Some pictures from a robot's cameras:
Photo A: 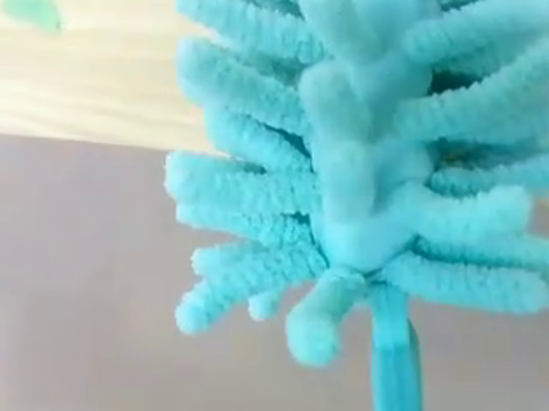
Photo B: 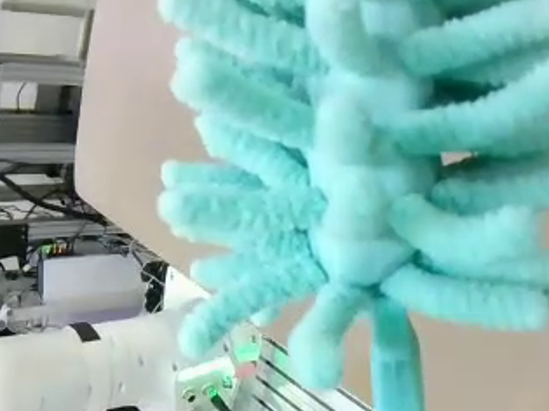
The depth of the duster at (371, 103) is 98 millimetres.
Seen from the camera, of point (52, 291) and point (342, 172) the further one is point (52, 291).
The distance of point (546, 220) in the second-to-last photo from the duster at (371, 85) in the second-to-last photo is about 409 millimetres.
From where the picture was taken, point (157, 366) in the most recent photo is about 757 millimetres away.
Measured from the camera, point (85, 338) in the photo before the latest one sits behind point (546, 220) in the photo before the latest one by 190 millimetres.
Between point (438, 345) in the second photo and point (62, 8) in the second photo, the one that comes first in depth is point (438, 345) in the second photo.
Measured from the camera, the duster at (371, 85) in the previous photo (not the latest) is 114 millimetres away.
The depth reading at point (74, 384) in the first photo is 675 millimetres.
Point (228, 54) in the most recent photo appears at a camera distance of 109 millimetres.
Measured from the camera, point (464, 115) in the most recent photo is 97 millimetres away.
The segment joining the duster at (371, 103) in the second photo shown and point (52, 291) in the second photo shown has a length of 2406 millimetres.
